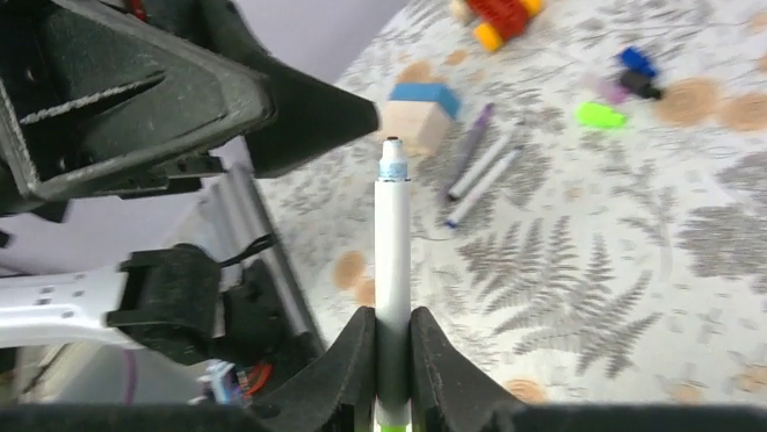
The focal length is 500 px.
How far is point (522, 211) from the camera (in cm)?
38.5
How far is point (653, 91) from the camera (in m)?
0.350
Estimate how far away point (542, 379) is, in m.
0.325
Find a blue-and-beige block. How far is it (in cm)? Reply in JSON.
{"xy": [420, 112], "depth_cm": 45.5}
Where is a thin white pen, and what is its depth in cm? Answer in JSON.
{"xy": [487, 180], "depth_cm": 41.0}
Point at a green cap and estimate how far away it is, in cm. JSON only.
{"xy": [392, 431], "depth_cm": 13.3}
